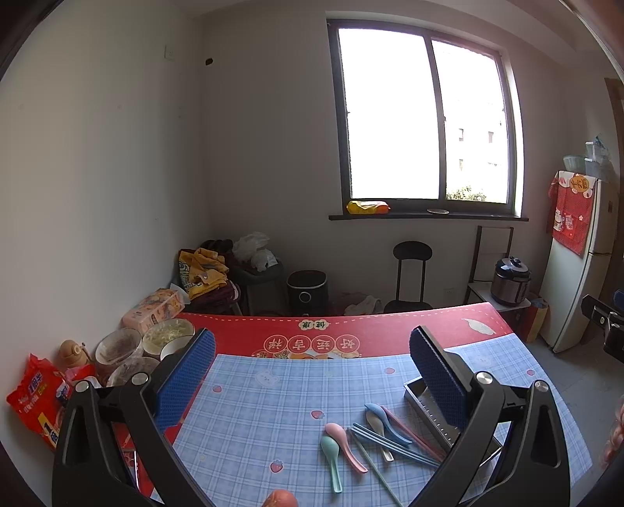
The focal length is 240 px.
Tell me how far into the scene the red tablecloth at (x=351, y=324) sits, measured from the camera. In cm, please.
77.1 centimeters
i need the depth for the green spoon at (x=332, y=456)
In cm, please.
34.6 centimeters
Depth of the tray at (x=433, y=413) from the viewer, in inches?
16.0 inches
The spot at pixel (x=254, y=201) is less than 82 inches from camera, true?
yep
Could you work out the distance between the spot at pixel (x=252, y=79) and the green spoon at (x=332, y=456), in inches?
67.5 inches
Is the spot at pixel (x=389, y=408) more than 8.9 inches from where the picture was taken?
yep
